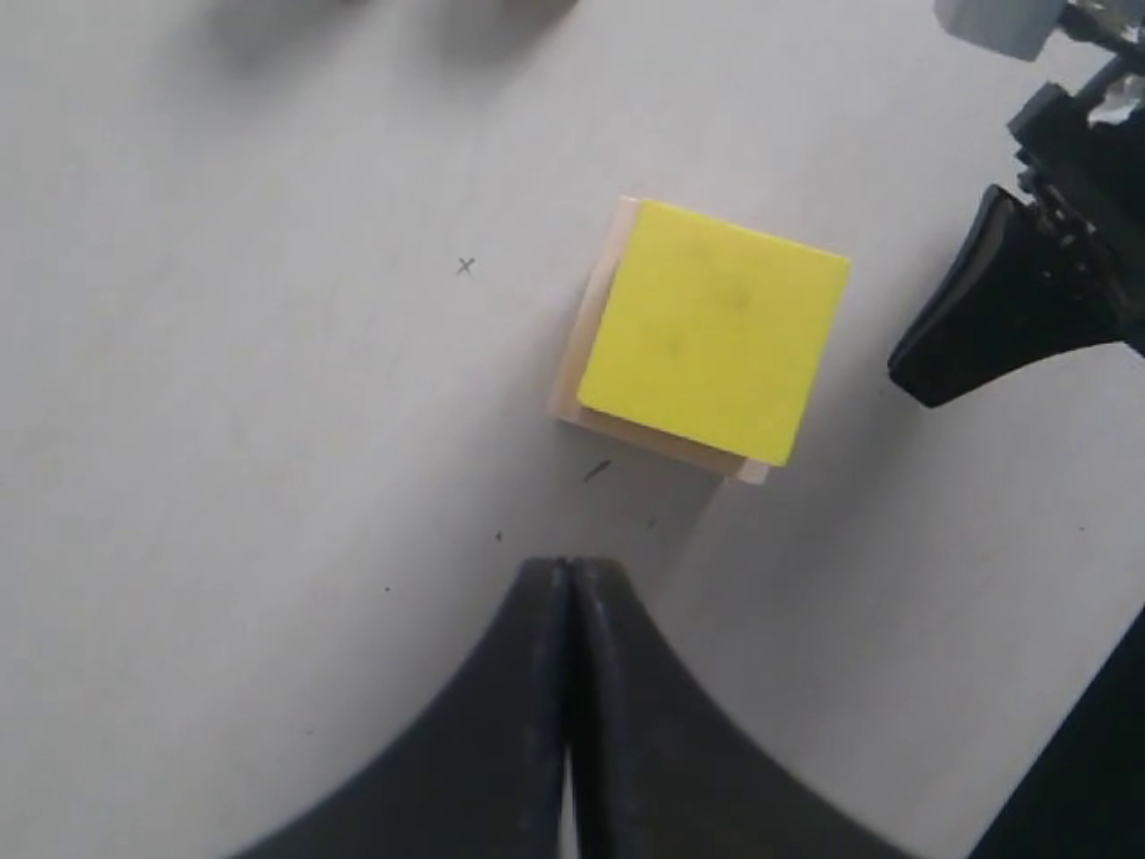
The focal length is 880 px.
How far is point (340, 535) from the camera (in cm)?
38.2
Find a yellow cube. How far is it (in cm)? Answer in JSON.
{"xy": [709, 344], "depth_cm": 23.8}
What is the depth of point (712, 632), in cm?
37.5
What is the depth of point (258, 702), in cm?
38.0
